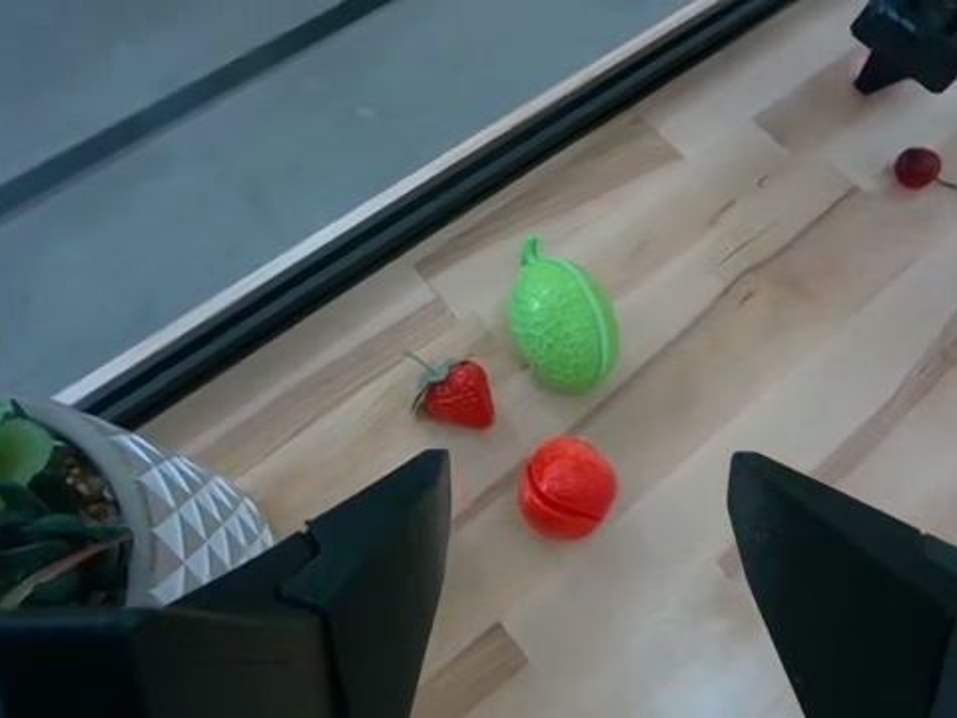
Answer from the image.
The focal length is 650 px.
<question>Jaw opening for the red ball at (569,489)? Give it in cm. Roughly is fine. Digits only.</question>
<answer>4</answer>
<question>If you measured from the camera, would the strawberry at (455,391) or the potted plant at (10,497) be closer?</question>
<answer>potted plant</answer>
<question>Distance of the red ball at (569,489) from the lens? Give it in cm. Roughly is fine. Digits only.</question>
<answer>28</answer>
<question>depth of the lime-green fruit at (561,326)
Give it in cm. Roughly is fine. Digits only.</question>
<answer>30</answer>
